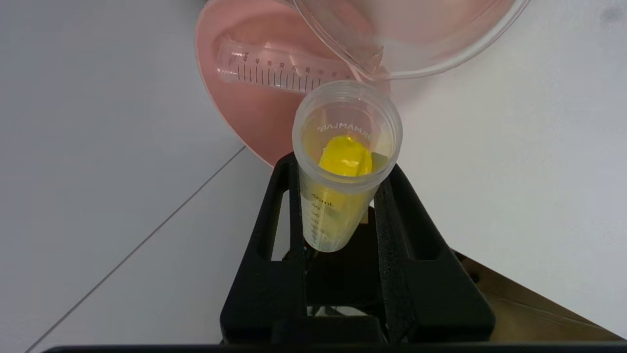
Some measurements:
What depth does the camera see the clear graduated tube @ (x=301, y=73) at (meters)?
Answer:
approximately 0.226 m
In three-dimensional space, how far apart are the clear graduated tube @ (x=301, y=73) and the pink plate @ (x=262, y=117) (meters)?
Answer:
approximately 0.072 m
